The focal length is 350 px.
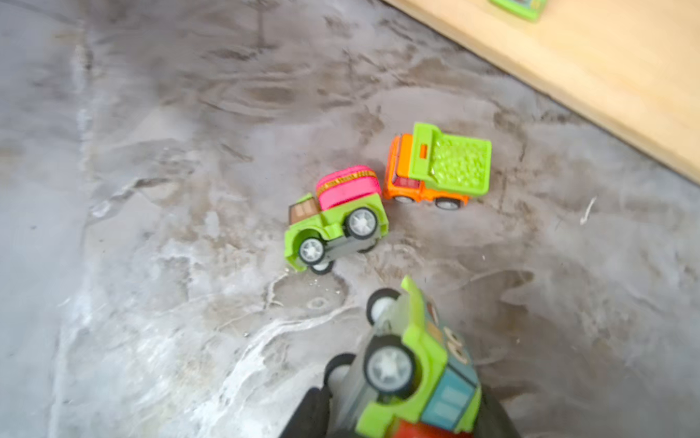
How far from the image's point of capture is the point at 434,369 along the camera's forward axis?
0.07 meters

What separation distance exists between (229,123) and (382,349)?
0.16 metres

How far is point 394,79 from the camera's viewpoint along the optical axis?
0.645ft

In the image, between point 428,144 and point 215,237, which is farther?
point 215,237

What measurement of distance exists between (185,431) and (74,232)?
0.10 m

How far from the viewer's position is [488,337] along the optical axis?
162 mm

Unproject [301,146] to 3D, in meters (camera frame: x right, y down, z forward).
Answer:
(-0.024, -0.036, 0.191)

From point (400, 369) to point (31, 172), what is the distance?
21.4cm

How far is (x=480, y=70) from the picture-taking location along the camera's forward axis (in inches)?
7.66

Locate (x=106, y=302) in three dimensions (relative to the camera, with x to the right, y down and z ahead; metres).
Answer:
(-0.109, 0.035, 0.180)

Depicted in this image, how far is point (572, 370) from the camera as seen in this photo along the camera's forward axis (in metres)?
0.15

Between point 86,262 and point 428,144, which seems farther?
point 86,262

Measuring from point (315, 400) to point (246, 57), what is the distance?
0.18 meters

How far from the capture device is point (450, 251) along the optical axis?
172 millimetres

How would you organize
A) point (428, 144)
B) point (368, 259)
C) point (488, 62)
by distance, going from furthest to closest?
point (488, 62) → point (368, 259) → point (428, 144)

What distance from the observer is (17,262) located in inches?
7.36

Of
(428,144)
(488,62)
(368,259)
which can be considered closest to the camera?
(428,144)

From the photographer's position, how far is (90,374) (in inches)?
6.80

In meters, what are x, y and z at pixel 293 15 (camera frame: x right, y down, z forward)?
(-0.032, -0.113, 0.210)

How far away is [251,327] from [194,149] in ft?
0.30

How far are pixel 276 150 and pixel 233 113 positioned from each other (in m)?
0.03

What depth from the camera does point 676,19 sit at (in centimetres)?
17.0
